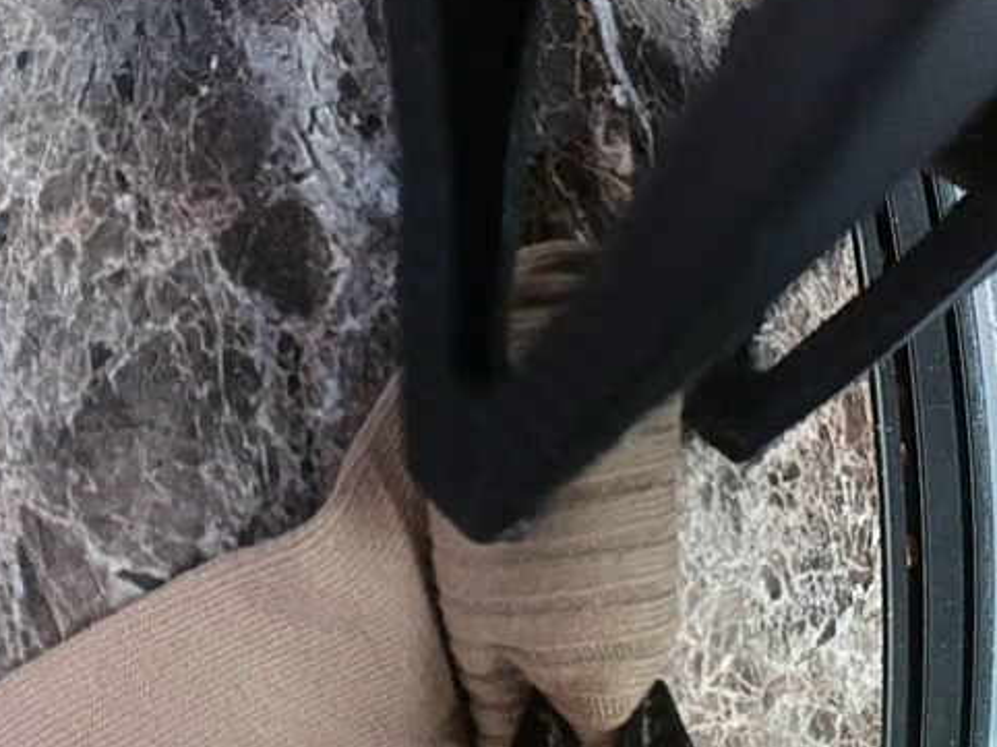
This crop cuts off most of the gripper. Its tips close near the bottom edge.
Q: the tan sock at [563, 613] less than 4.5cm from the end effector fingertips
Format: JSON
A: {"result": true}
